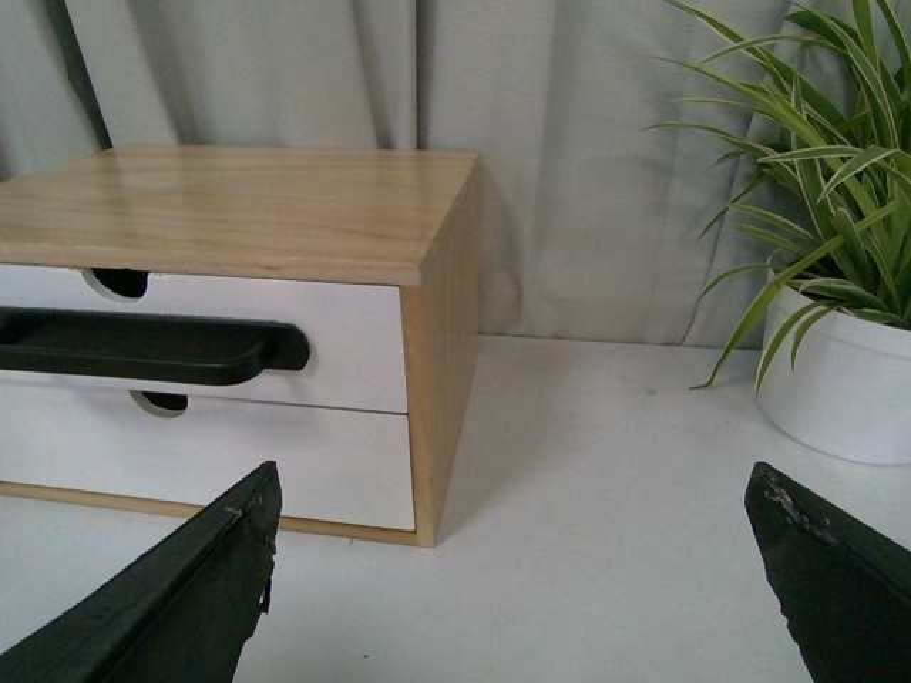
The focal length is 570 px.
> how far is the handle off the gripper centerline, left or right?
Estimate: 180 mm left.
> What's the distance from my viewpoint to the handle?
Its depth is about 308 mm.
